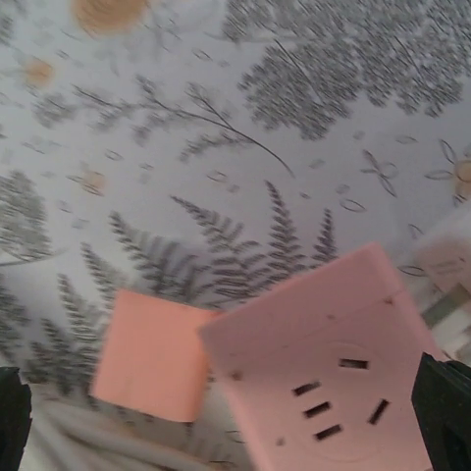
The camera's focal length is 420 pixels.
Is there more horizontal room between the pink adapter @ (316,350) and the left edge of the photo than between it and the right edge?
yes
If this photo were rotated 90 degrees clockwise, would the pink adapter end up nearer the top or bottom?
bottom
